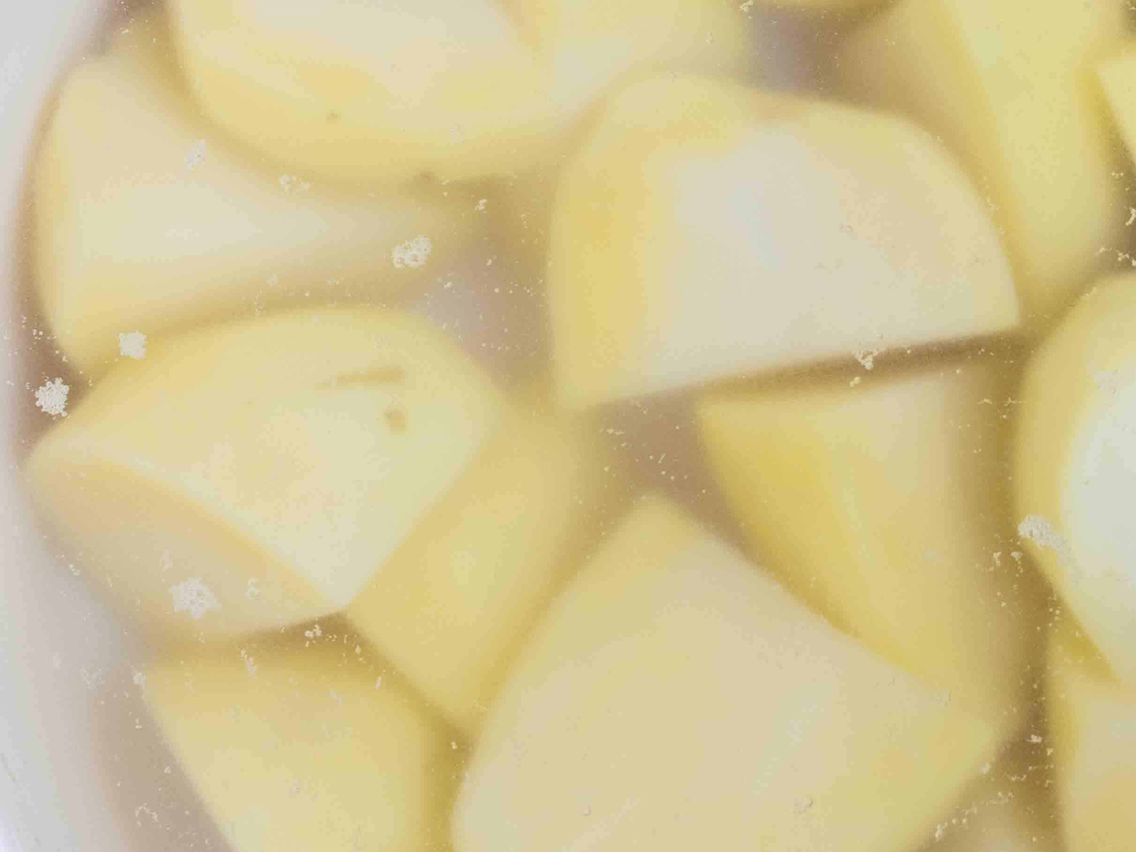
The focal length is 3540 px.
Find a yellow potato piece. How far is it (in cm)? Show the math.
Location: (697, 764)
Edges: (456, 816), (990, 725)
Span in the image = √((990 - 456)² + (816 - 725)²) = 542 px
True span ≈ 5.9 cm
Depth = focal length · true span / span in the image = 3540 · 5.9 / 542 = 38.5 cm
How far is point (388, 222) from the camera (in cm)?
39.7
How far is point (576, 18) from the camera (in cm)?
39.3
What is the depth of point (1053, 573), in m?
0.39
